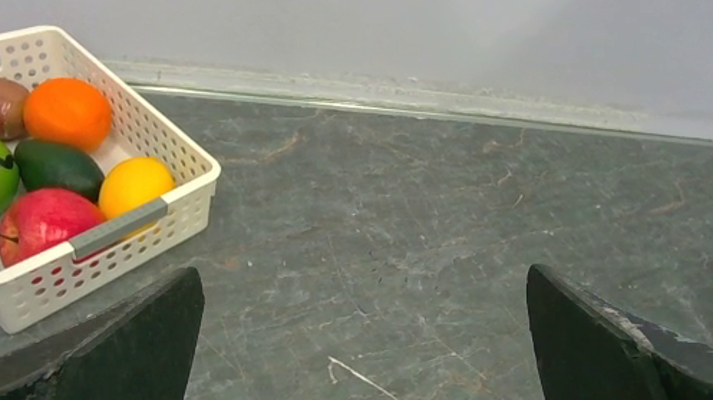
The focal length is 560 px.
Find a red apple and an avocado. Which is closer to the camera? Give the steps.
Red apple: pixel (48, 217), depth ≈ 43.5 cm
Avocado: pixel (48, 164), depth ≈ 49.7 cm
Comparison: 43.5 < 49.7
Answer: red apple
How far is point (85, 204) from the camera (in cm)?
46.1
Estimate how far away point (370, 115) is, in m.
0.759
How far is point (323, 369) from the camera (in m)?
0.477
